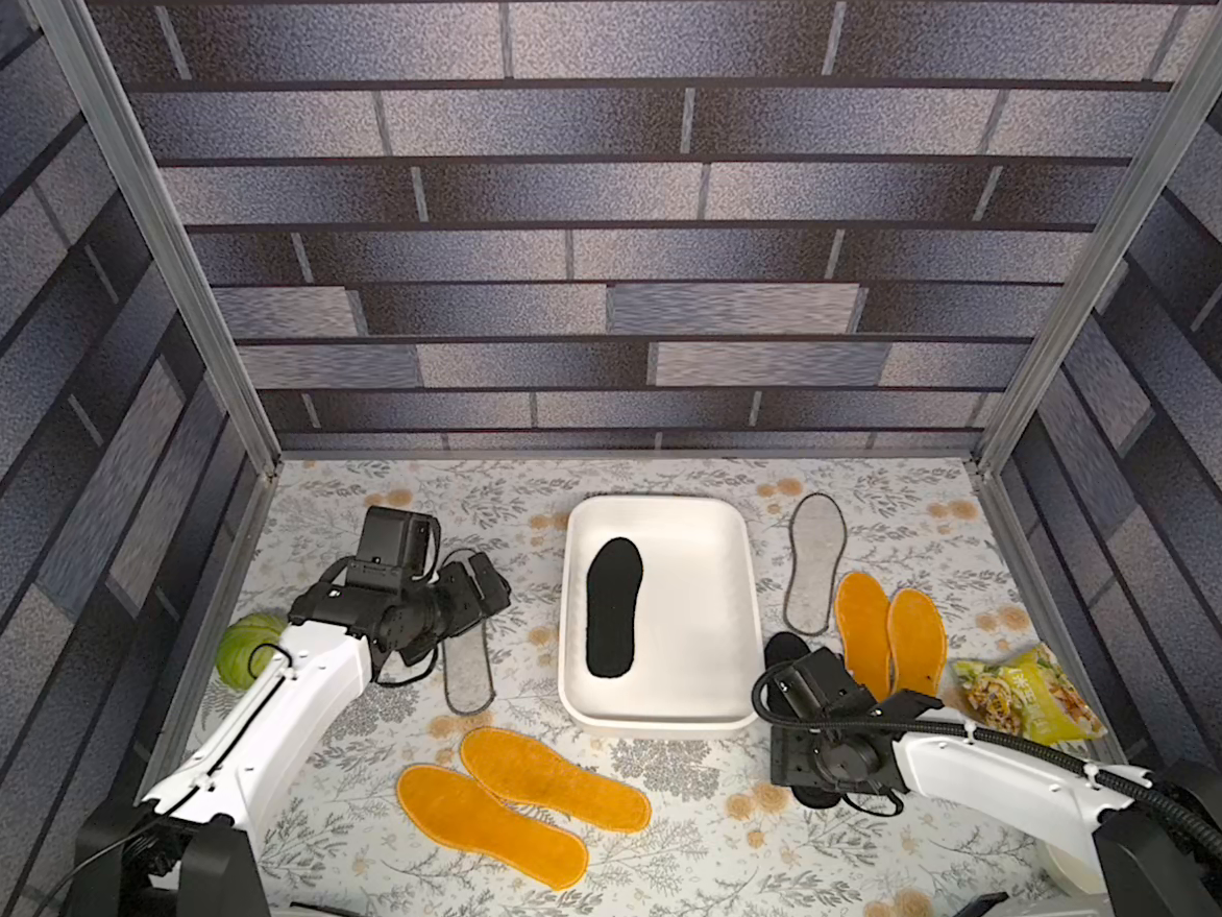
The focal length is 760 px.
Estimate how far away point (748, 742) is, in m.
0.928
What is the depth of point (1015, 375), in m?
1.150
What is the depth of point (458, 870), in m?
0.835
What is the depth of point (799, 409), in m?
1.218
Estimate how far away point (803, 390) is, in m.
1.195
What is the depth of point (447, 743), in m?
0.929
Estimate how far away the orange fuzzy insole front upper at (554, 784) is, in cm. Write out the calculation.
Endpoints: (461, 748), (648, 820)
Physical size ≈ 23.8 cm
Apparent size = √((648 - 461)² + (820 - 748)²) = 200 px
Distance = focal length × physical size / apparent size = 760 × 23.8 / 200 = 90.4 cm
